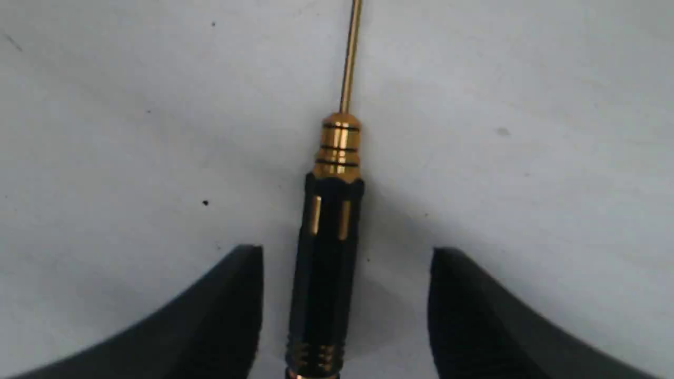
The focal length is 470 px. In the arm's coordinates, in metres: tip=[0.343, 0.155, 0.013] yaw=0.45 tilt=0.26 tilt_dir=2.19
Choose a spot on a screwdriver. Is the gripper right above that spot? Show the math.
Screwdriver: at (327, 247)
Spot straight below the gripper: (348, 258)
Offset right in the image ≈ -0.006 m
Offset up in the image ≈ 0.003 m
Image right, in the arm's axes = (cos(yaw), sin(yaw)) = (cos(0.45), sin(0.45)) = (0.900, 0.435)
Image up, in the arm's axes = (-sin(yaw), cos(yaw)) = (-0.435, 0.900)
Move = offset right × image right + offset up × image up = -0.006 × (0.900, 0.435) + 0.003 × (-0.435, 0.900) = (-0.007, 0.000) m
New position = tip + move = (0.343, 0.155) + (-0.007, 0.000) = (0.336, 0.155) m
Distance to move = √((-0.007)² + 0.000²) = 0.007 m
Lined up (within 0.02 m)? 0.007 < 0.02, so yes
